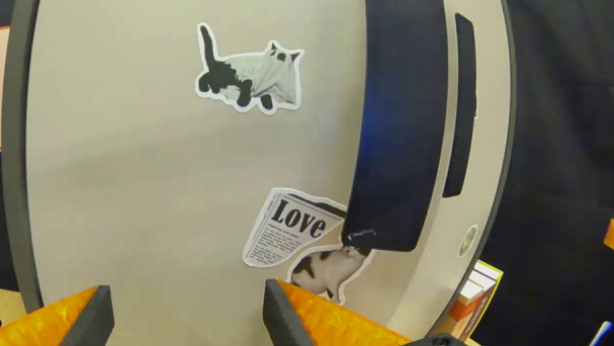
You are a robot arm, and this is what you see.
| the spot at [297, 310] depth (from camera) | 12.8 centimetres |
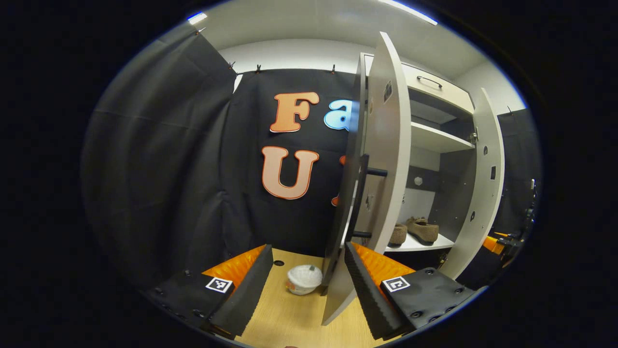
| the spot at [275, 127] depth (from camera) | 82.3 centimetres |
